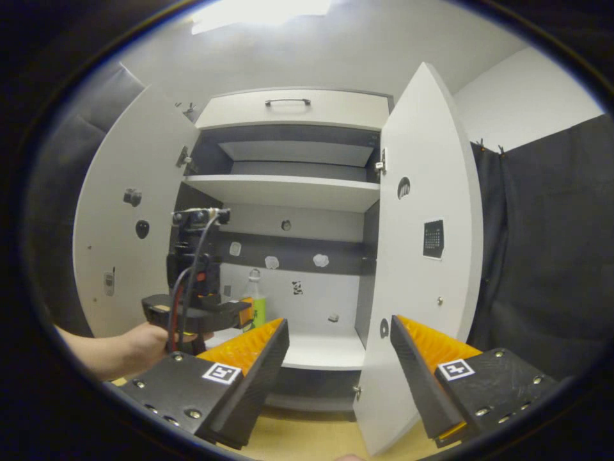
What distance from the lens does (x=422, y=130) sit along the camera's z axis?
207 millimetres

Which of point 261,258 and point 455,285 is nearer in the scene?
point 455,285

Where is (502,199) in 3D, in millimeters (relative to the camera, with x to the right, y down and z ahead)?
(986, -196, 681)

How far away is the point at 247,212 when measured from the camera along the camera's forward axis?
0.699m

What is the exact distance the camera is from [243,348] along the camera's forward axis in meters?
0.099

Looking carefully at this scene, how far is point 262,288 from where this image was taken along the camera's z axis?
0.672 meters

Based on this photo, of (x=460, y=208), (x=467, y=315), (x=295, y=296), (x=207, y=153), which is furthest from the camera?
(x=295, y=296)

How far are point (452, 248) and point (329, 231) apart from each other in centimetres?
53.4

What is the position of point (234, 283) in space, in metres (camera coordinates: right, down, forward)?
(-0.264, 0.208, 0.678)

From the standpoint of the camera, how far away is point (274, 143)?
539 millimetres

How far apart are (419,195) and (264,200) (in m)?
0.483

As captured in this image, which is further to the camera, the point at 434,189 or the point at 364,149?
the point at 364,149

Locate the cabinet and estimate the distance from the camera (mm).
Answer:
[291,185], 450 mm

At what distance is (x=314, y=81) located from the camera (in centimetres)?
137.4

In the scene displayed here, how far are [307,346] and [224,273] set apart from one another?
0.400m

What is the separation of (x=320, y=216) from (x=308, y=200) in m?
0.123

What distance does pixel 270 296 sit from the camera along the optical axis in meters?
0.667

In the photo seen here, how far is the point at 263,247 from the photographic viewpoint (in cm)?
68.5
